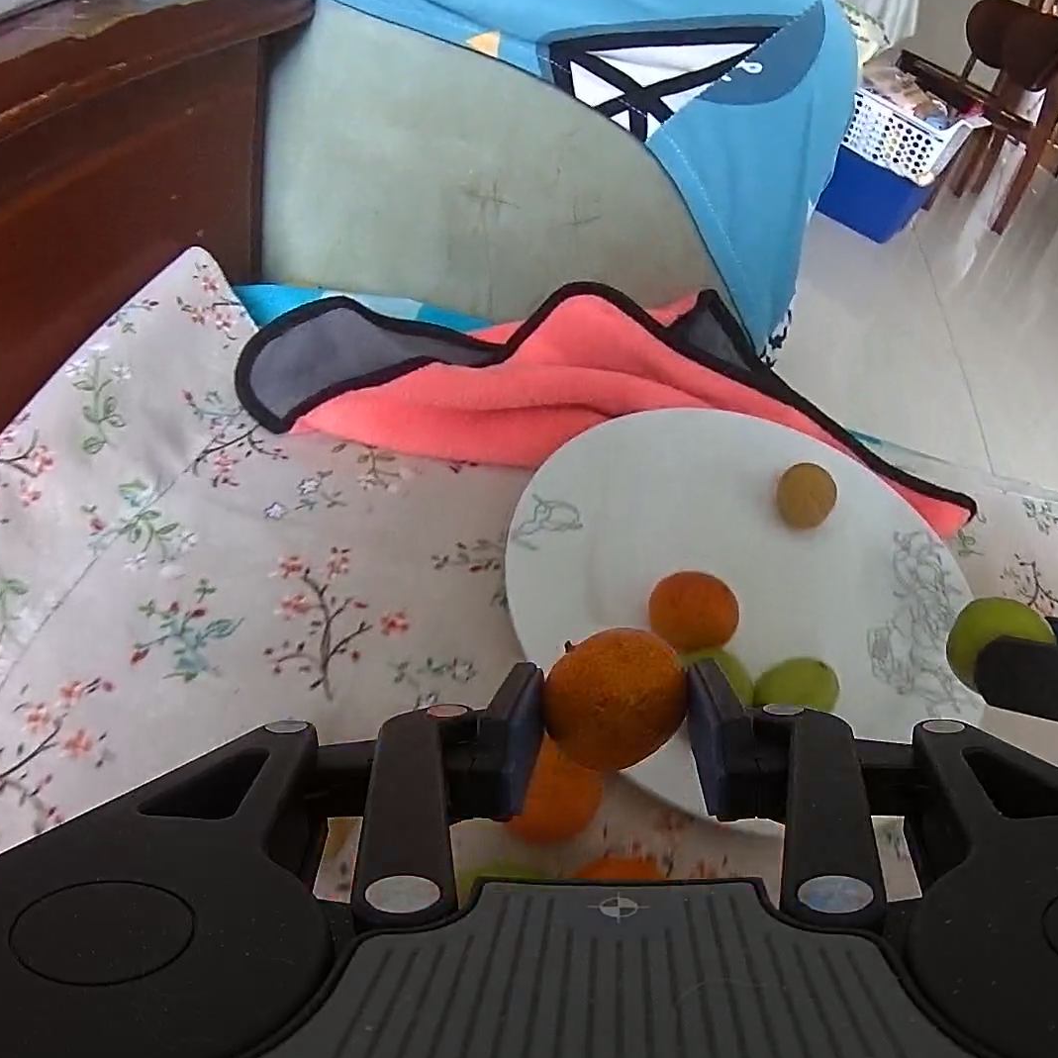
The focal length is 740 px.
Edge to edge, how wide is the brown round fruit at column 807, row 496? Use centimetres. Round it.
3 centimeters.

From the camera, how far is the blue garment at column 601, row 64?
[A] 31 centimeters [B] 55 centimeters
[A]

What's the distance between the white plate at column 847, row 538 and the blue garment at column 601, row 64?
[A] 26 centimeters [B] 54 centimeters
[A]

